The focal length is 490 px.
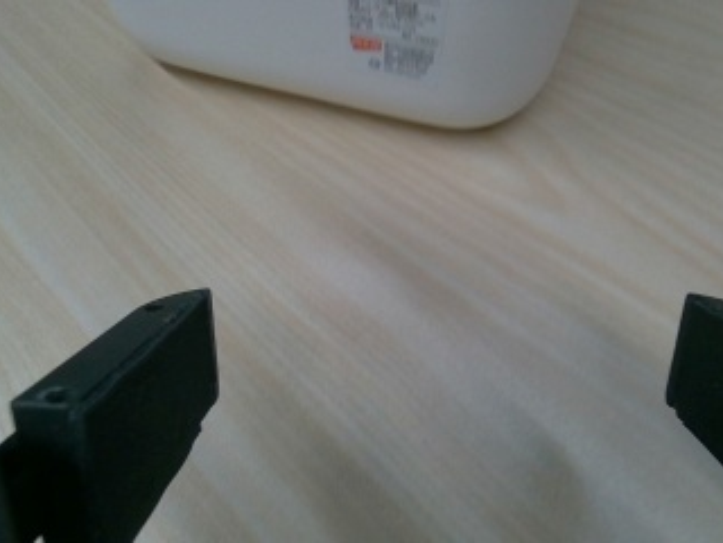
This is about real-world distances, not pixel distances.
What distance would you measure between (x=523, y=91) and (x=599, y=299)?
72 millimetres

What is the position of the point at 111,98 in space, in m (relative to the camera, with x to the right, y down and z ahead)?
(-0.096, -0.067, 0.196)

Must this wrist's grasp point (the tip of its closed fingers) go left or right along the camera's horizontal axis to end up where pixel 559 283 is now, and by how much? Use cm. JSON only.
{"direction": "right", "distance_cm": 4.4}

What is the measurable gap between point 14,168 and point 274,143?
0.090 metres

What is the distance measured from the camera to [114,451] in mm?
63

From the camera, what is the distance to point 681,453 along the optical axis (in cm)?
12.0

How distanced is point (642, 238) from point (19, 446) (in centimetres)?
16.5

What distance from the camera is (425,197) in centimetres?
16.5

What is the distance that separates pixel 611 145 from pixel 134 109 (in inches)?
7.08

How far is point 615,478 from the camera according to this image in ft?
0.384

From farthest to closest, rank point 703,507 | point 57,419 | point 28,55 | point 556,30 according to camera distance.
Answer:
point 28,55 → point 556,30 → point 703,507 → point 57,419

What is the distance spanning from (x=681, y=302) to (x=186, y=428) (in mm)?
139

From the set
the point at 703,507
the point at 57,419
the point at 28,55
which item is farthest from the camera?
the point at 28,55

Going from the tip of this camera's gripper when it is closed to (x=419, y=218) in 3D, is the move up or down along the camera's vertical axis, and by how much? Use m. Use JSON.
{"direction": "up", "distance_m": 0.024}

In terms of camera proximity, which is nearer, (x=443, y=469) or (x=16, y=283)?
(x=443, y=469)

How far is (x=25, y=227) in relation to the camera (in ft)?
0.537

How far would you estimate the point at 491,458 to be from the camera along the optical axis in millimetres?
121

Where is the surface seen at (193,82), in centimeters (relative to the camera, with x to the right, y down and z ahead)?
(-6.7, -7.5, 19.9)

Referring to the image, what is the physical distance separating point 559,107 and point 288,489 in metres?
0.165

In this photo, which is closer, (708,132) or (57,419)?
(57,419)

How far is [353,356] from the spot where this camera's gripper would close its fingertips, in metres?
0.035

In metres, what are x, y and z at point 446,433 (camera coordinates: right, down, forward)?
(0.022, 0.041, 0.125)

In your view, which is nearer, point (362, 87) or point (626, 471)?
point (626, 471)

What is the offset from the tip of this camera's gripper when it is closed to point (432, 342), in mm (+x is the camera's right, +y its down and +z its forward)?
(4, 14, 26)

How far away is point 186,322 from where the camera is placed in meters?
0.081

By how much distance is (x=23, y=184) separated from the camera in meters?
0.173

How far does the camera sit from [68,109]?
0.632 ft
